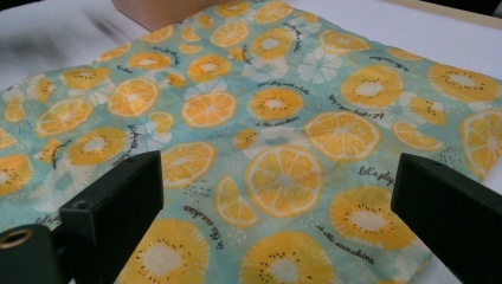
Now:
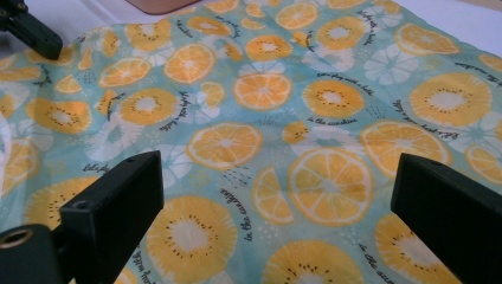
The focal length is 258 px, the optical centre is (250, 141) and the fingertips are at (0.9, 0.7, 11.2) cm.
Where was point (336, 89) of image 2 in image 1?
[277, 95]
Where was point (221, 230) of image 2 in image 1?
[193, 245]
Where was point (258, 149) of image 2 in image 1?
[213, 160]
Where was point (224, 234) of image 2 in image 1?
[196, 249]
